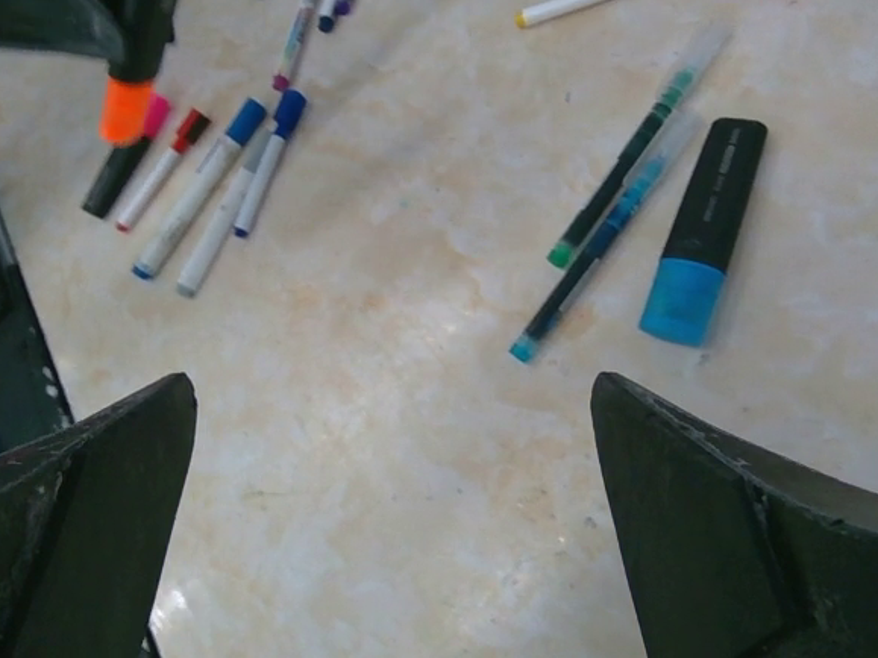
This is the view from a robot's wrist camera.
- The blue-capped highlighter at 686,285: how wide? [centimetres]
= 2.5
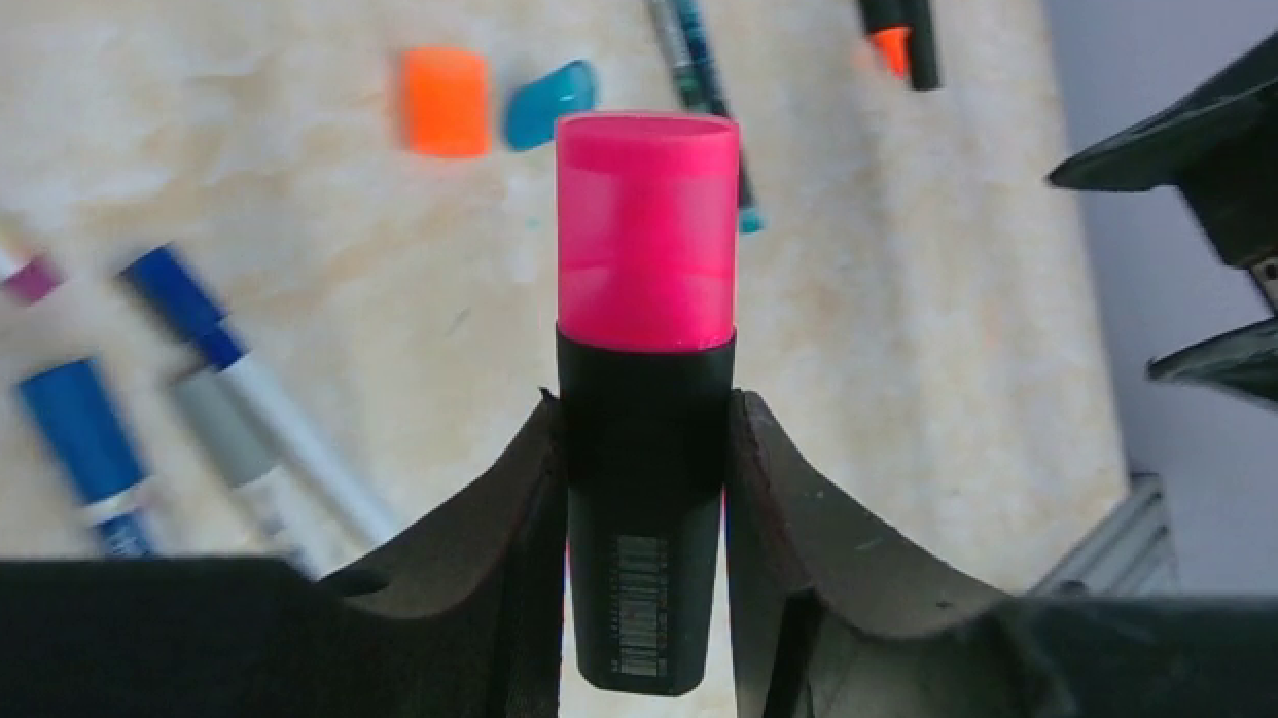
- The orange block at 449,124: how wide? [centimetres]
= 2.6
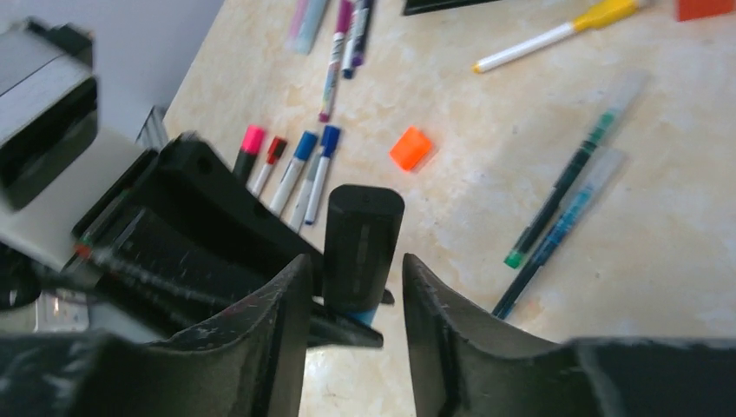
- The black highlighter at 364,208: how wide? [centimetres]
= 2.5
